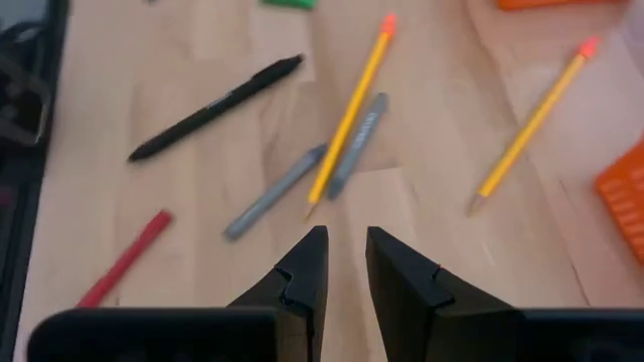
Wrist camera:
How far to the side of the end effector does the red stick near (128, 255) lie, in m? Roughly 0.127 meters left for the red stick near (128, 255).
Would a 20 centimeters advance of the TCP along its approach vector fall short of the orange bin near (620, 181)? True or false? false
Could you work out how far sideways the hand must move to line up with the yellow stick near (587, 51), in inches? That's 7.6 inches right.
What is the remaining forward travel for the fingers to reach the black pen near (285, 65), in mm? Around 164 millimeters forward.
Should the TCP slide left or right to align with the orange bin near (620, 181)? That's right.
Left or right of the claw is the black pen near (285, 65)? Should be left.
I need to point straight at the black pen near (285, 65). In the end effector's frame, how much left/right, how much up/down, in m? In the gripper frame, pointing the fingers straight at the black pen near (285, 65) calls for a shift of 0.037 meters left and 0.052 meters up.
